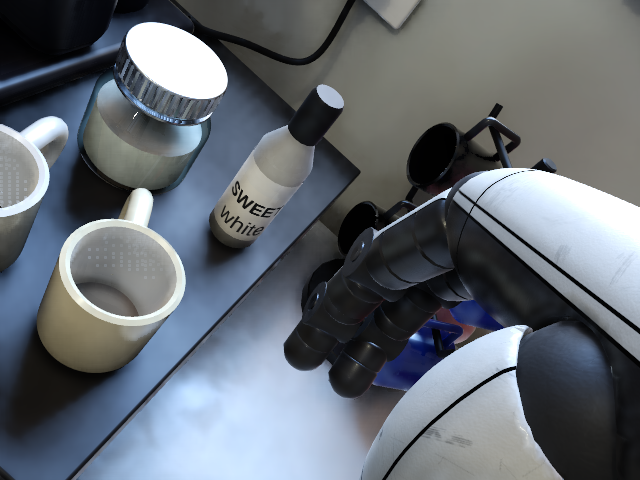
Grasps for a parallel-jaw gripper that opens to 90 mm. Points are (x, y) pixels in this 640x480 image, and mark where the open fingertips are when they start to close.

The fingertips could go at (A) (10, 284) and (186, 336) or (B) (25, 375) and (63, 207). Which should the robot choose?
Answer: A

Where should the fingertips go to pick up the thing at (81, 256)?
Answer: [[24, 265], [179, 342]]

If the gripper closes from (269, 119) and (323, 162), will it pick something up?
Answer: Yes

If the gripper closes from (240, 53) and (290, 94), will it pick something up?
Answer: No

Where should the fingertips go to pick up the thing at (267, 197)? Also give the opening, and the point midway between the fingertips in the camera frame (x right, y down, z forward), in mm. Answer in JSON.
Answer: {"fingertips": [[265, 117], [327, 165]], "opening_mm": 40, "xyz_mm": [-12, -51, 301]}

